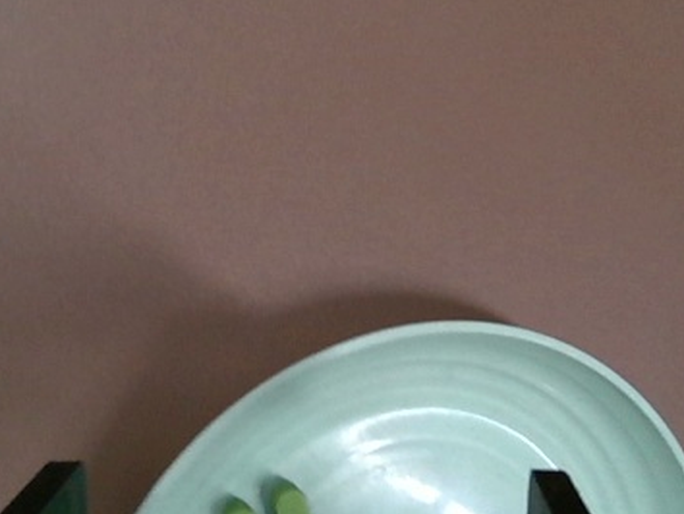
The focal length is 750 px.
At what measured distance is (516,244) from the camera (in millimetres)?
244

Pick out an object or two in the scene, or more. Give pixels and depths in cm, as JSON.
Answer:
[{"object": "green plate", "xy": [584, 406], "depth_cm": 23.5}]

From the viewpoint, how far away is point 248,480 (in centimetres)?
21.0

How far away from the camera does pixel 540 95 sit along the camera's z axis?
0.246 m

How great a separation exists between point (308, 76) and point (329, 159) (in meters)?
0.025

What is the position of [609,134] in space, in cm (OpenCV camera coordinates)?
(9.3, -4.3, 25.5)

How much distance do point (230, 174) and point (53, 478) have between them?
0.099m

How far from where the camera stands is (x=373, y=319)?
229 mm

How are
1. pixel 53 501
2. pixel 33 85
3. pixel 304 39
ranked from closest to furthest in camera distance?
pixel 53 501
pixel 33 85
pixel 304 39

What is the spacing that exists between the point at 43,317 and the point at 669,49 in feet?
0.739

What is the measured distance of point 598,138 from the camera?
0.831ft

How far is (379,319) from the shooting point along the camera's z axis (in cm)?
23.0

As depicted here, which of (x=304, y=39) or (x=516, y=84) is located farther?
(x=516, y=84)

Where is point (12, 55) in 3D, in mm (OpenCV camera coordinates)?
(-86, -53, 195)

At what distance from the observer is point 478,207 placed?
0.240 metres

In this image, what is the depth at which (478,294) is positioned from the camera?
0.789ft

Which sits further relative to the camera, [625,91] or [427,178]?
[625,91]

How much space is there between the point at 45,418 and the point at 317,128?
110mm
